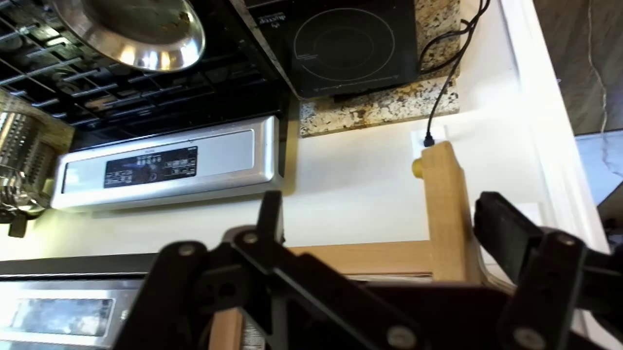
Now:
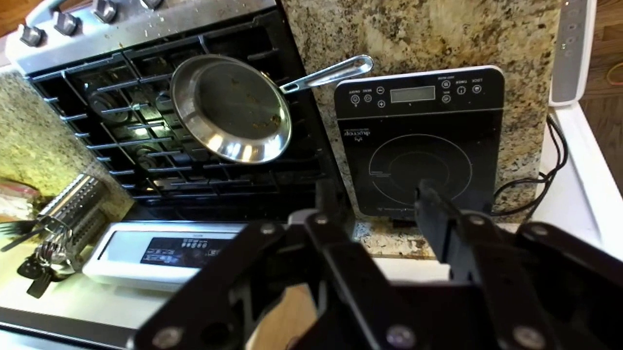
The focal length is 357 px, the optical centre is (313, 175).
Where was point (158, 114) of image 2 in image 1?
[55, 32]
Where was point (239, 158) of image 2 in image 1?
[159, 67]
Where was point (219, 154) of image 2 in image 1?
[137, 67]
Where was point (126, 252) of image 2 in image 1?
[86, 180]
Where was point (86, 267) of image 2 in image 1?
[54, 202]
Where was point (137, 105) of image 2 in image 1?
[24, 28]
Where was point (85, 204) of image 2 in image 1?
[24, 143]
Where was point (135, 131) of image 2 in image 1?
[38, 57]
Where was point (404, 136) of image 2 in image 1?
[320, 13]
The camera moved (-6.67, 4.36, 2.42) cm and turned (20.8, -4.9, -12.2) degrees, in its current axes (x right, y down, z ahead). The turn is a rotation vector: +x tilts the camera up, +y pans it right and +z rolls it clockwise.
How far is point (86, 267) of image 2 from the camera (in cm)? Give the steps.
Same point in image 1: (54, 202)
Lens distortion: small
Without the rotation = (54, 202) rotated by (-20.8, 4.9, 12.2) degrees = (69, 280)
Shift in x = 69 - 86 = -17 px
Pixels from centre = 69 - 313 = -244 px
Depth = (focal length · move right - pixels from centre · move ahead) / shift = (357 · (-6.67) - (-244) · 2.42) / (-17) = (-2381.19 - (-590.48)) / (-17) = -1790.71 / (-17) = 105.3 cm
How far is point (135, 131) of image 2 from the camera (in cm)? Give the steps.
Same point in image 1: (38, 57)
Lens distortion: small
Without the rotation = (38, 57) rotated by (-20.8, 4.9, 12.2) degrees = (115, 147)
Shift in x = 115 - 135 = -20 px
Pixels from centre = 115 - 313 = -198 px
Depth = (focal length · move right - pixels from centre · move ahead) / shift = (357 · (-6.67) - (-198) · 2.42) / (-20) = (-2381.19 - (-479.16)) / (-20) = -1902.03 / (-20) = 95.1 cm
